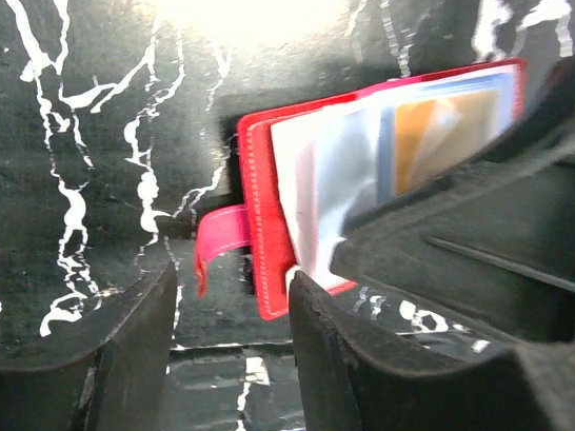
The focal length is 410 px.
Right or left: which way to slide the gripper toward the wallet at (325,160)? right
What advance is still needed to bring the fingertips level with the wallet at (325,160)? approx. 6.5 cm
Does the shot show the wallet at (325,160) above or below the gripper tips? above
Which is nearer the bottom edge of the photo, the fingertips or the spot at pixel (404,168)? the fingertips
